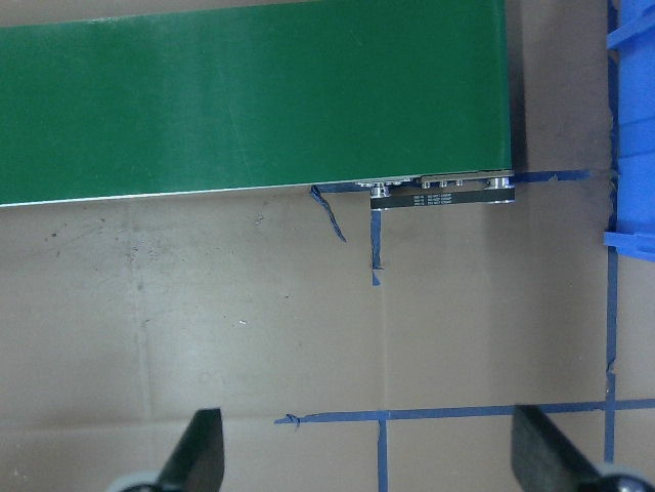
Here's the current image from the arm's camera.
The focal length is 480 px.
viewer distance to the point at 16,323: 19.5 inches
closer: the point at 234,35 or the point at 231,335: the point at 234,35
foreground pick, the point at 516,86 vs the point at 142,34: the point at 142,34
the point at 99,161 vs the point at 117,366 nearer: the point at 99,161
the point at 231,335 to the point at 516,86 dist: 14.8 inches
